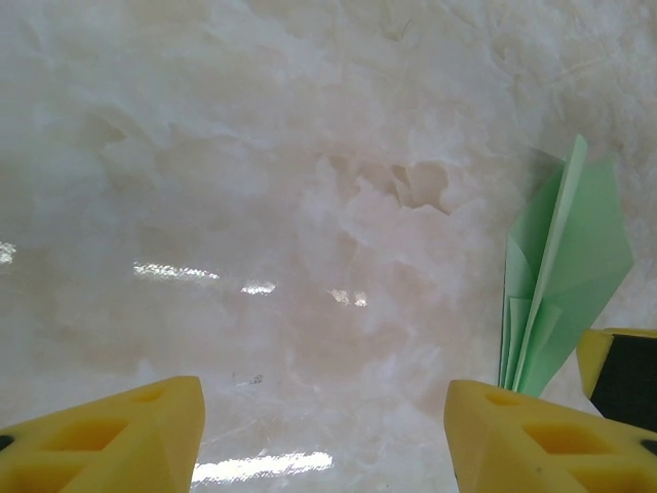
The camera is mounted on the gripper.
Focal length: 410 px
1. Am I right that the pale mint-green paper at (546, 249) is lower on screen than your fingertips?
No.
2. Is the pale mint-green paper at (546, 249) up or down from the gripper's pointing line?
In the gripper frame, pointing straight at the pale mint-green paper at (546, 249) requires the gripper to move down.
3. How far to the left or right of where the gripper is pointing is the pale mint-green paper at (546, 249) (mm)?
Roughly 137 millimeters right for the pale mint-green paper at (546, 249).
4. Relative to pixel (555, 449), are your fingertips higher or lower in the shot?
In the shot, the fingertips appear higher than pixel (555, 449).
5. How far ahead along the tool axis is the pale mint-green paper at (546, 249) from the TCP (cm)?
15.5 centimeters.
